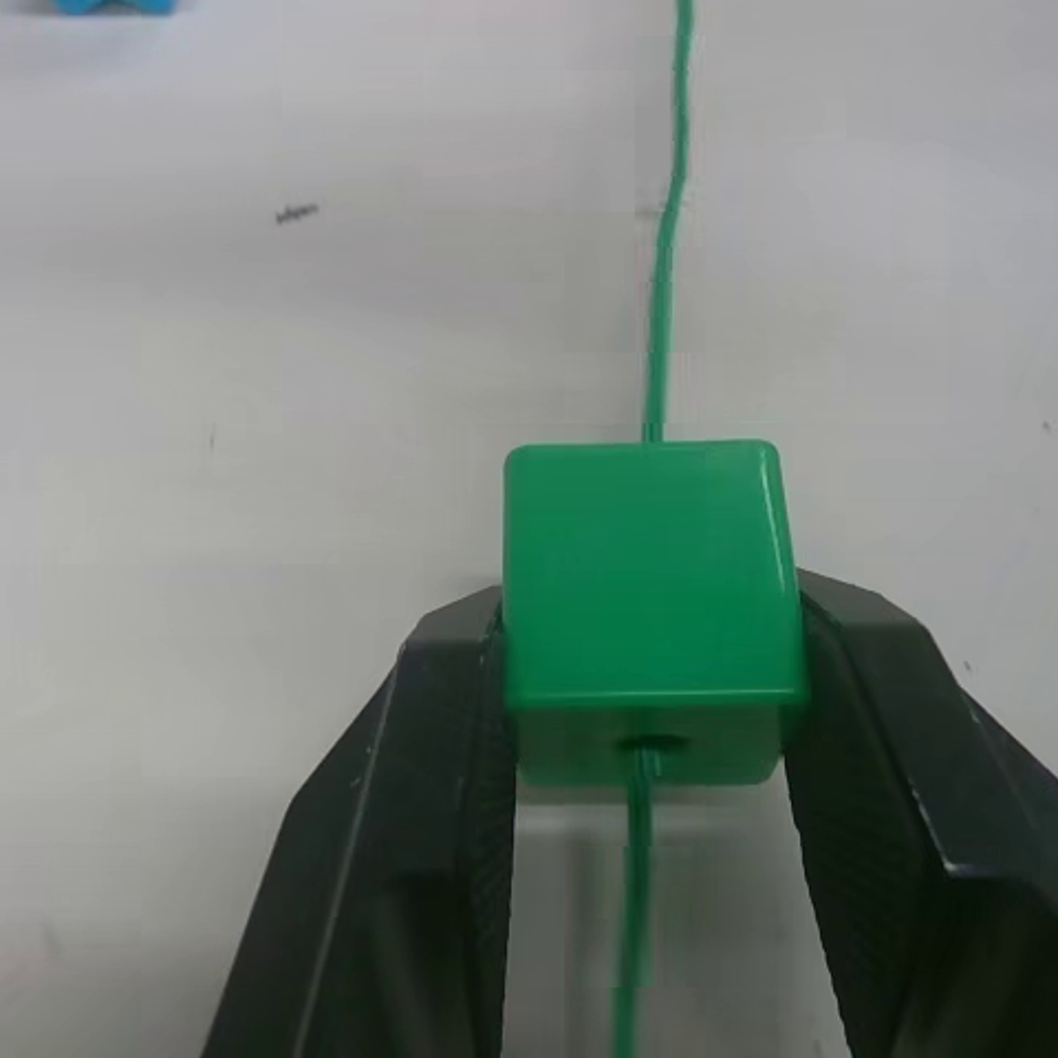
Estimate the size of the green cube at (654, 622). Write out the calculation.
Physical span: about 3.0 cm
Opposite edges: (650, 445), (657, 743)
Apparent span = sqrt((657 - 650)^2 + (743 - 445)^2) = 298 px
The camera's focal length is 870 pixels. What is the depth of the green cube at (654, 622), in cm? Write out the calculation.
Depth = focal length * physical span / apparent span = 870 * 3.0 / 298 = 8.8 cm
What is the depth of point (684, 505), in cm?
8.8
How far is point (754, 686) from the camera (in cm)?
7.8
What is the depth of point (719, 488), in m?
0.09
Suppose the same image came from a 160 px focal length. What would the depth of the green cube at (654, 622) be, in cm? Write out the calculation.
Depth = focal length * physical span / apparent span = 160 * 3.0 / 298 = 1.6 cm
